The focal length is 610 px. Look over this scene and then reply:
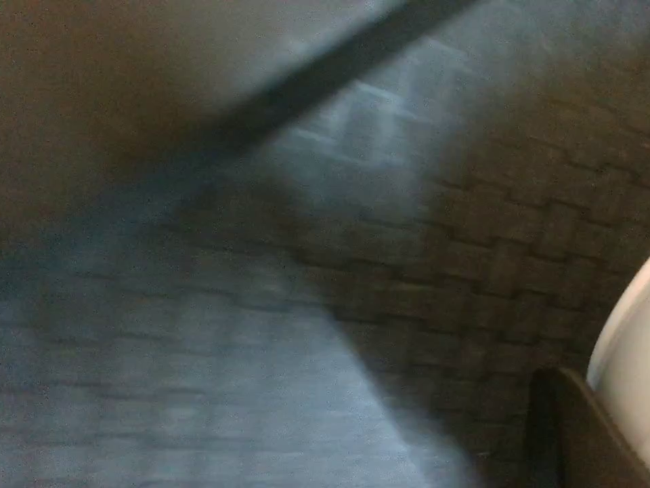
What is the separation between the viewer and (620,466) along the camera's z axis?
78 mm

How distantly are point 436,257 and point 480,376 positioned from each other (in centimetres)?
2.7

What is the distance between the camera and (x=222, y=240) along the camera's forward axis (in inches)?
3.57

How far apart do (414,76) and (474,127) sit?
0.013 meters

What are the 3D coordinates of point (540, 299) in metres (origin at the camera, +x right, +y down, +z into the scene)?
(0.040, 0.010, 0.111)

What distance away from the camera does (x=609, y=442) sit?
0.084m

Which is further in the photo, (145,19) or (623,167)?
(623,167)

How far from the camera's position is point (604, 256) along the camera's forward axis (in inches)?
4.42

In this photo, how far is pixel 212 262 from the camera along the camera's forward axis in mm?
91

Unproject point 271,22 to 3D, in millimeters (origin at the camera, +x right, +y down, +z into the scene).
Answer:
(-7, -29, 83)

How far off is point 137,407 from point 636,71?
9.8 centimetres

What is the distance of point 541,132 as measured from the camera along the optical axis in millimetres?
100

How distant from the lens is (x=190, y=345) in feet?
0.310

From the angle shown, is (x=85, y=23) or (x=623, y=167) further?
(x=623, y=167)

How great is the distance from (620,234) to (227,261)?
7.2cm

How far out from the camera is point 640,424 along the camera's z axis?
0.087m

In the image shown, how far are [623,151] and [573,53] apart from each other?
0.021 meters

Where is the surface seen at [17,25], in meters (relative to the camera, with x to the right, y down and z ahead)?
(-0.036, -0.026, 0.075)

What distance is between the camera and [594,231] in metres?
0.110
